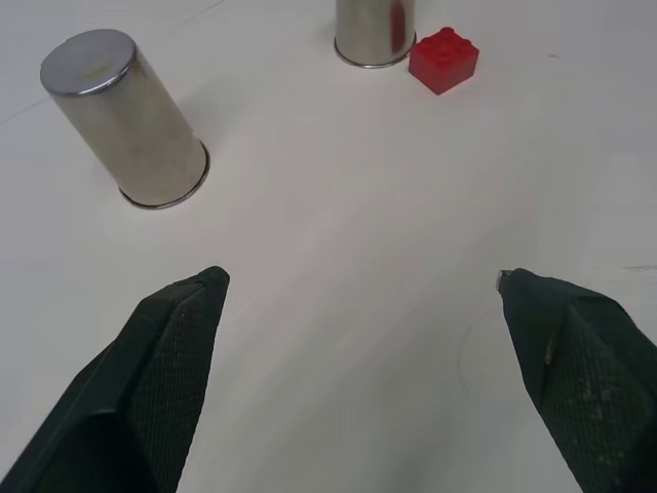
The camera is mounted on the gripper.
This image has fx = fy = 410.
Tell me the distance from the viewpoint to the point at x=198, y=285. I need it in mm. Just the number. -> 87
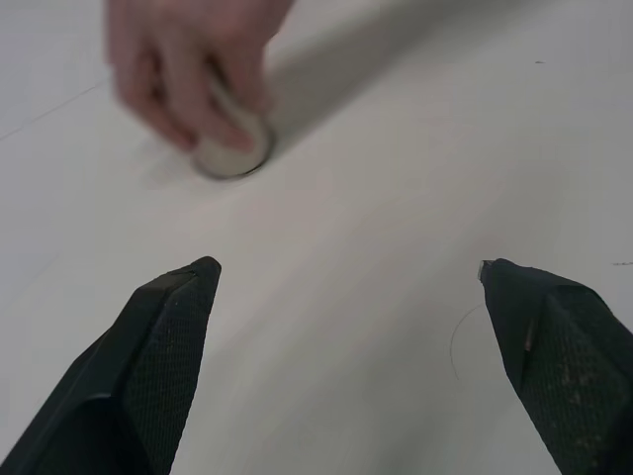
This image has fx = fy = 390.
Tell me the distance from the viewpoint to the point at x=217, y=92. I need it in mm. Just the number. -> 217
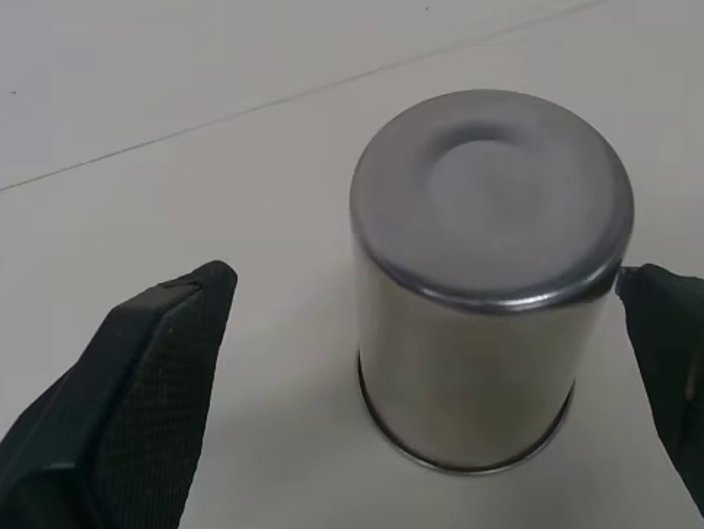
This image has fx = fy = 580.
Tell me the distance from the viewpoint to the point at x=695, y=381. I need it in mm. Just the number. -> 74
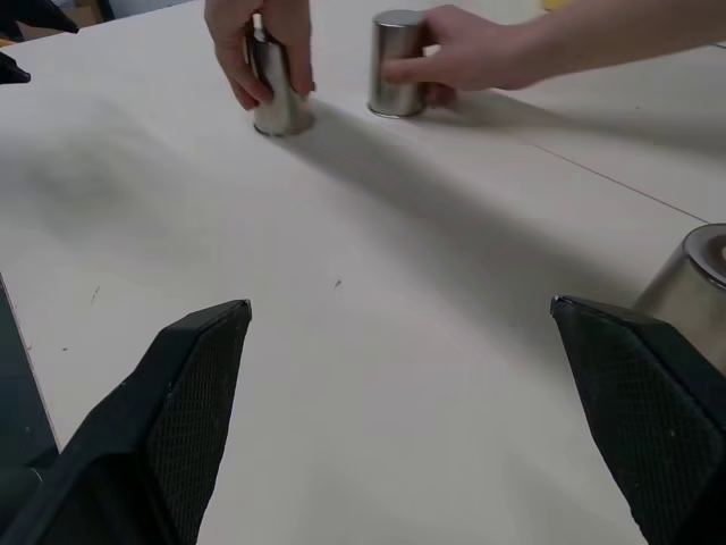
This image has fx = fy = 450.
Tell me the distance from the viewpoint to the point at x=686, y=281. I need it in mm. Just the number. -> 198
